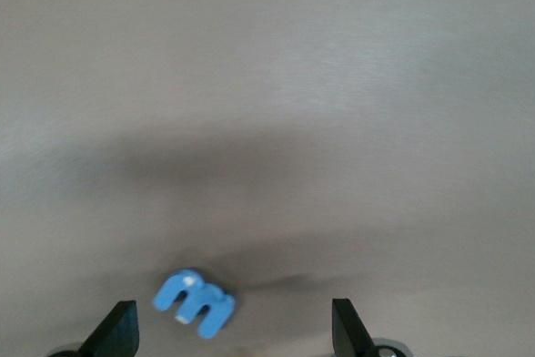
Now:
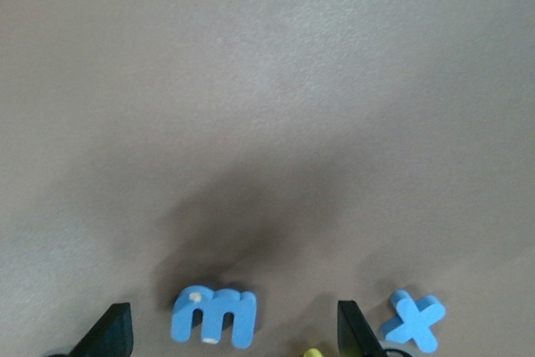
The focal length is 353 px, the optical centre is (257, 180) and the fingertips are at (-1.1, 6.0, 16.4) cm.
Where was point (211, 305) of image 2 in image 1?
[197, 292]
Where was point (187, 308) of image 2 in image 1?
[178, 286]
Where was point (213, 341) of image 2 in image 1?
[184, 320]
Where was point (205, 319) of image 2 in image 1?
[187, 301]
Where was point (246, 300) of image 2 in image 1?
[225, 302]
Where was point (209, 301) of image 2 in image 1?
[197, 289]
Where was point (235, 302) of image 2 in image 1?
[217, 300]
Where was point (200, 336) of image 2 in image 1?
[176, 312]
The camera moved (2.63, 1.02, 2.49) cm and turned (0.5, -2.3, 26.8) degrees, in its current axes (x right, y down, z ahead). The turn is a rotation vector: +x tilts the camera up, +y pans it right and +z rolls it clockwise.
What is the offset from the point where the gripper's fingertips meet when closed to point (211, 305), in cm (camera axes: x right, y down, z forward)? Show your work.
Match in image 1: (197, 292)
Lens distortion: small
Corrected for the turn = (197, 292) rotated by (-0.5, 2.3, -26.8) degrees = (268, 307)
Parallax in x = 268 - 211 = 57 px
Pixels from centre = 268 - 257 = 11 px
Depth = (focal length * move right - pixels from centre * move ahead) / parallax = (353 * 2.63 - 11 * 2.49) / 57 = (928.39 - 27.39) / 57 = 901 / 57 = 15.8 cm
Right of the camera = (x - centre x) * depth / focal length = (211 - 257) * 15.8 / 353 = -2.1 cm
Down from the camera = (y - centre y) * depth / focal length = (305 - 180) * 15.8 / 353 = 5.6 cm
From the fingertips = (right, down, depth) - fingertips = (-2.1, 5.6, 15.8) - (-1.1, 6.0, 16.4) = (-1.0, -0.4, -0.6) cm
Between the fingers? yes
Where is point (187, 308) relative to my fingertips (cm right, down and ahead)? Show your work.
Match in image 1: (178, 286)
Lens distortion: small
Corrected for the turn = (178, 286) rotated by (-0.5, 2.3, -26.8) degrees = (249, 310)
Parallax in x = 249 - 187 = 62 px
Pixels from centre = 249 - 257 = -8 px
Depth = (focal length * move right - pixels from centre * move ahead) / parallax = (353 * 2.63 - (-8) * 2.49) / 62 = (928.39 - (-19.92)) / 62 = 948.31 / 62 = 15.3 cm
Right of the camera = (x - centre x) * depth / focal length = (187 - 257) * 15.3 / 353 = -3.0 cm
Down from the camera = (y - centre y) * depth / focal length = (308 - 180) * 15.3 / 353 = 5.5 cm
From the fingertips = (right, down, depth) - fingertips = (-3.0, 5.5, 15.3) - (-1.1, 6.0, 16.4) = (-1.9, -0.5, -1.1) cm
Between the fingers? yes
